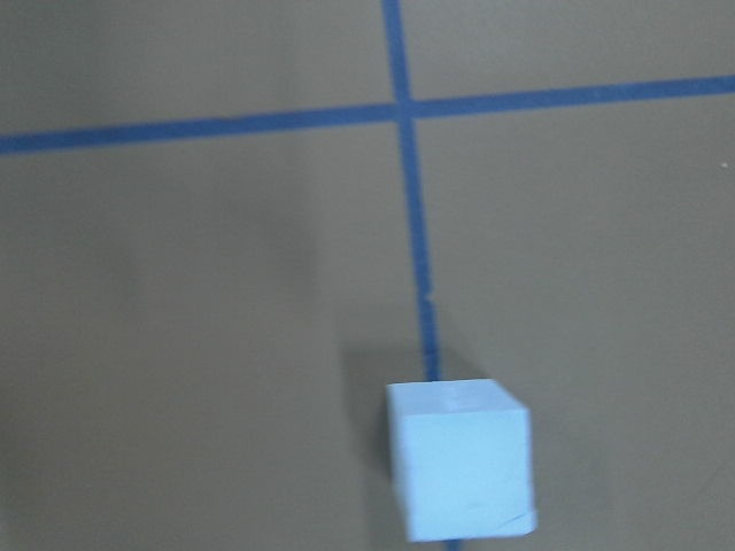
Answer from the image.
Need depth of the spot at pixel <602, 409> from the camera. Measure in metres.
around 0.302 metres
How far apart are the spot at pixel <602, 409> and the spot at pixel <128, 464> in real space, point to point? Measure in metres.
around 0.268 metres
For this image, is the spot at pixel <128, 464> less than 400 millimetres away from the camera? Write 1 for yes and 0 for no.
1
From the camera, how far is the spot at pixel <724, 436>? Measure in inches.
around 12.1 inches
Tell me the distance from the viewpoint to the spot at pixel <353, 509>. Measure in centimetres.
around 30.3 centimetres
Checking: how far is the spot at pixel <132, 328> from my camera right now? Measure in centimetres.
around 29.0 centimetres
